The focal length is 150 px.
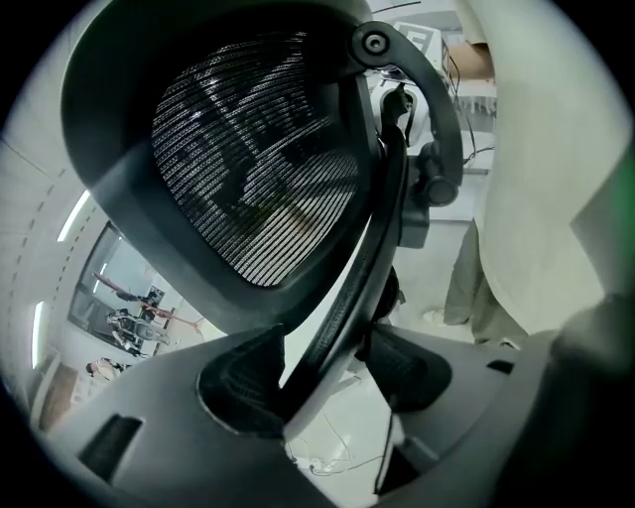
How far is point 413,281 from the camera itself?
1039 millimetres

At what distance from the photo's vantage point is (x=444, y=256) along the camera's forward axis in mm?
954

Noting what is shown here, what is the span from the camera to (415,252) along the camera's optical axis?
1114 millimetres

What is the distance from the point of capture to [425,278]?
99.1 centimetres

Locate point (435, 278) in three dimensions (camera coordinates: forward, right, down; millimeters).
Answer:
(948, 849, 184)

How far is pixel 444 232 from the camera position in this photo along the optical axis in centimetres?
101.0

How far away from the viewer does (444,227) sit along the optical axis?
3.369 feet

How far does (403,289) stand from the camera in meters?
1.060

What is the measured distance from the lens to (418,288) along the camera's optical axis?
99.5 cm

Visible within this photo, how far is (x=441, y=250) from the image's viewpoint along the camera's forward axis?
989mm
